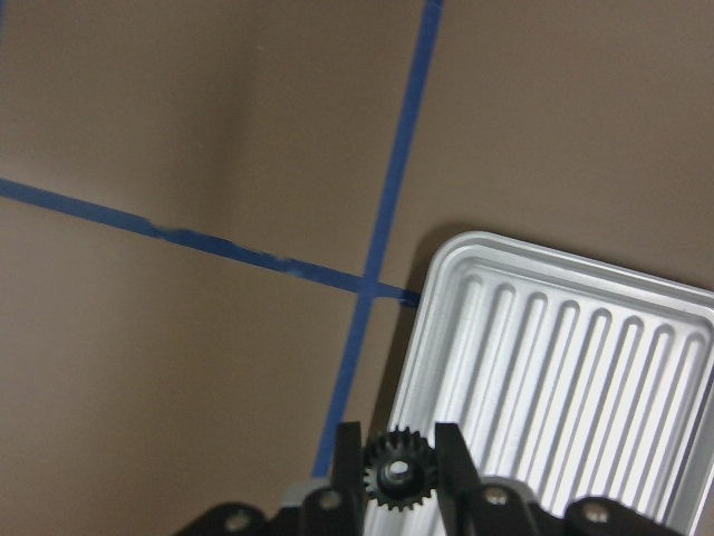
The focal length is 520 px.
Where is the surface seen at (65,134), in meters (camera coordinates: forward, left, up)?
(0.304, 0.173, 0.078)

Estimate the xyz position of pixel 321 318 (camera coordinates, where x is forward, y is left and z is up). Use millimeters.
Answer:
(318, 23, -31)

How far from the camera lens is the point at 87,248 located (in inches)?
12.27

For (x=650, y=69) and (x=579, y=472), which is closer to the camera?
(x=650, y=69)

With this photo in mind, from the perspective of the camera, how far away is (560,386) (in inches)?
12.68

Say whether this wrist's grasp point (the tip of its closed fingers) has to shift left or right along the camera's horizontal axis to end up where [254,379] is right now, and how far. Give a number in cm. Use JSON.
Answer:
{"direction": "left", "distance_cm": 7.7}

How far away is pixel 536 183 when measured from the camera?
30.9 cm

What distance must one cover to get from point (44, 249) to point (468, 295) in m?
0.257

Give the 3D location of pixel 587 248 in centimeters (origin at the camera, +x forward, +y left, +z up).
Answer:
(31.4, -13.8, 1.2)

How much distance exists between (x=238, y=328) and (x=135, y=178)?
0.108 m

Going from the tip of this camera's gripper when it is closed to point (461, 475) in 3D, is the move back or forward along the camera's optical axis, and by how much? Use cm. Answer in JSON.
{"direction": "back", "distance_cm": 3.9}

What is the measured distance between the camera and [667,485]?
33.0 cm

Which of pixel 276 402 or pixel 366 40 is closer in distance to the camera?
pixel 366 40

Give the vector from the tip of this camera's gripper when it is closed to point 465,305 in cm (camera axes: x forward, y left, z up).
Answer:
(15.5, -5.3, 3.5)

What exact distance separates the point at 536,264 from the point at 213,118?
0.210 meters

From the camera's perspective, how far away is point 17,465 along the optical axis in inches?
12.90

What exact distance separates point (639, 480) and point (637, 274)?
13.4 centimetres

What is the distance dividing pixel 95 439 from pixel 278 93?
0.242 meters

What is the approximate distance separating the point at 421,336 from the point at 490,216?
83mm

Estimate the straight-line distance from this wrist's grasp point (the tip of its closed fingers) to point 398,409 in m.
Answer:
0.160

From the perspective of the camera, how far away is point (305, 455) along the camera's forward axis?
32.8 cm

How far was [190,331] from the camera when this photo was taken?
0.318 meters

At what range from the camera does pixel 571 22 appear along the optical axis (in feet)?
0.980

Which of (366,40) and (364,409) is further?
(364,409)

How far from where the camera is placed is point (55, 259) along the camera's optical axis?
0.312m
